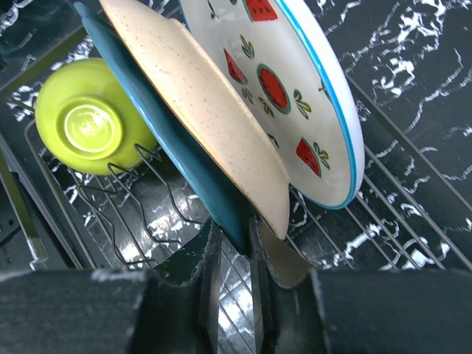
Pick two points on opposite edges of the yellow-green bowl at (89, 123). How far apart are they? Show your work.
Real size ≈ 8.7 cm
Opposite edges: (54, 73), (114, 163)
Size in pixels = sqrt((114 - 54)^2 + (163 - 73)^2) = 108 px
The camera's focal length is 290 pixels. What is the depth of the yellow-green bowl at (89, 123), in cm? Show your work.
Depth = focal length * real size / size in pixels = 290 * 8.7 / 108 = 23.4 cm
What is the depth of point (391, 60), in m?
0.307
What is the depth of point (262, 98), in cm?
19.7
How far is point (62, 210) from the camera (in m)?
0.343
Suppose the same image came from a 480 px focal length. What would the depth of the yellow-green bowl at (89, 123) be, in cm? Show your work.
Depth = focal length * real size / size in pixels = 480 * 8.7 / 108 = 38.7 cm
